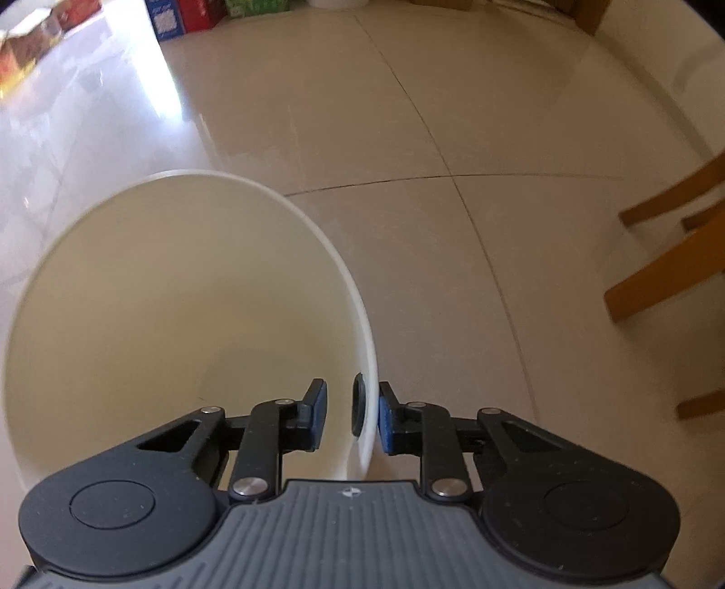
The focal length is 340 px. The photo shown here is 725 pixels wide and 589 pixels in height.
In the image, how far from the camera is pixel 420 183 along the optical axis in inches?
20.60

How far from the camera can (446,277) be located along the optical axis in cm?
47.2

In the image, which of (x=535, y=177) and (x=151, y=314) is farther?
(x=535, y=177)

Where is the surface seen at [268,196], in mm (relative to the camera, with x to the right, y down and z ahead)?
(-43, -55, 149)

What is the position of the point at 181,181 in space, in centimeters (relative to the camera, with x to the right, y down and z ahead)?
(-9.4, -6.9, 15.0)

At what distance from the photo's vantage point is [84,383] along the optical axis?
0.546ft

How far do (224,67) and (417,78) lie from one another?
0.48m

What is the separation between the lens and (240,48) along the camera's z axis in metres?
0.65

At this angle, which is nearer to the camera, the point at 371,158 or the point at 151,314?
the point at 151,314

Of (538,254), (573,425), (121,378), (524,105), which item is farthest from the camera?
(524,105)

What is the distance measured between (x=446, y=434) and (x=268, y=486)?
0.05m

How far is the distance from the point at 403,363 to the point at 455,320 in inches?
3.83

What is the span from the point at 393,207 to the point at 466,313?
7.82 inches

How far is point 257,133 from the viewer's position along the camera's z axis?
541mm

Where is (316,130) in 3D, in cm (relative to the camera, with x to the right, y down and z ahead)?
(-7.6, -33.6, 54.9)

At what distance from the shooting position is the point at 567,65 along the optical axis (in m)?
0.79

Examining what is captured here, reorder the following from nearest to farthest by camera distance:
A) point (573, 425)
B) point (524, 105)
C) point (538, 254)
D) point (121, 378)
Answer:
point (121, 378) < point (573, 425) < point (538, 254) < point (524, 105)

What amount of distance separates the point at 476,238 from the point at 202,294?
0.43 m

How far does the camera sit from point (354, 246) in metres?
0.48

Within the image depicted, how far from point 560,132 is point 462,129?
0.30 metres

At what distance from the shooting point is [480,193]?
1.736 ft

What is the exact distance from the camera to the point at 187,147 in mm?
525

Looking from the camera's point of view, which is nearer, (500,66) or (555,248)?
(555,248)
